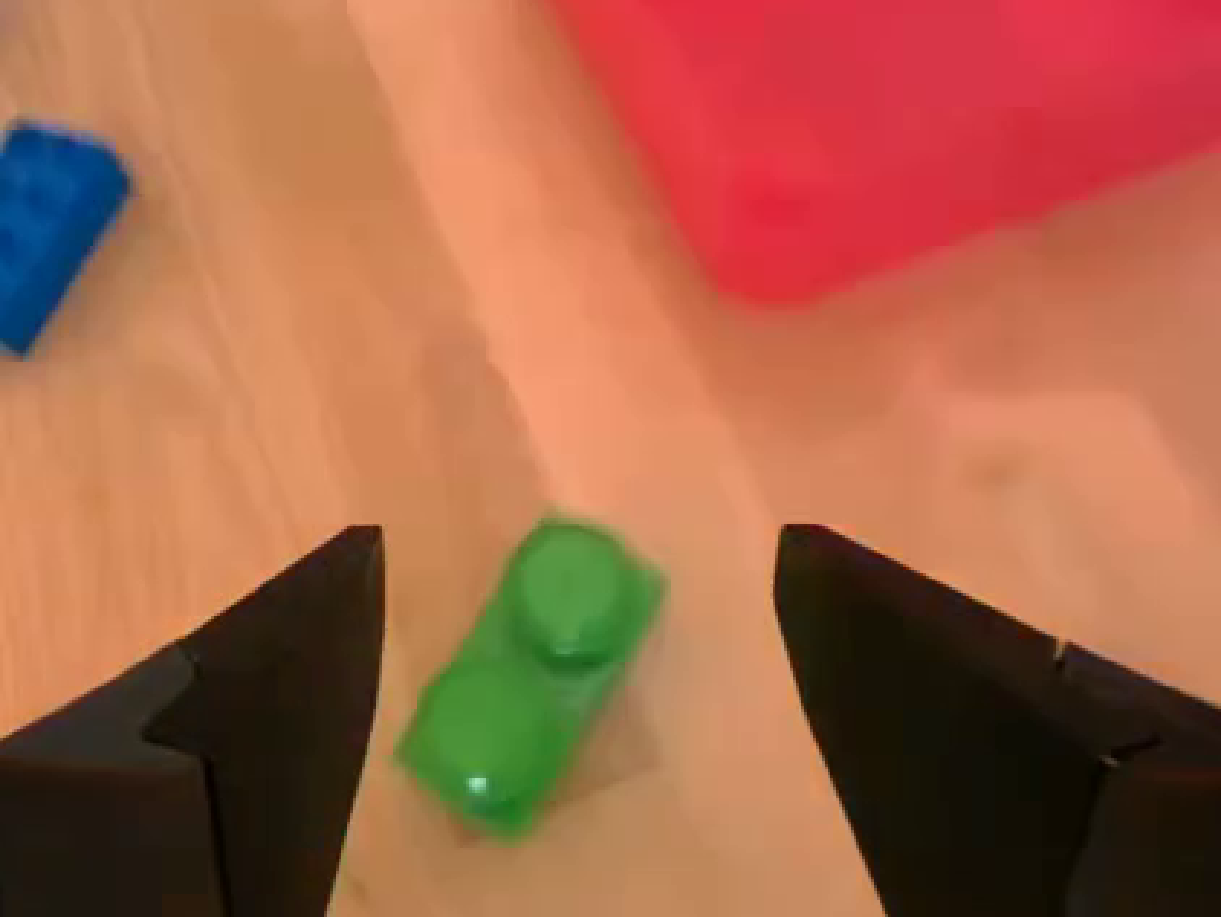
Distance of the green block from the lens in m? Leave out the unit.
0.174
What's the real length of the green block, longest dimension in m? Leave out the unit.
0.059
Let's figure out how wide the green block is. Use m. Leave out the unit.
0.028
